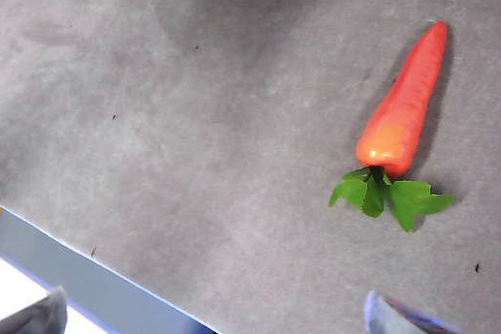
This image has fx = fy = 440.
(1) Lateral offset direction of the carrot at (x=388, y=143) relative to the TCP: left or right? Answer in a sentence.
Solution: To center on the carrot at (x=388, y=143), the arm must translate right.
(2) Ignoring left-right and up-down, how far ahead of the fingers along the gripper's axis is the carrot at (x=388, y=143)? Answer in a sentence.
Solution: Depth-wise, along the approach, the carrot at (x=388, y=143) lies in front of the fingers by 21.0cm.
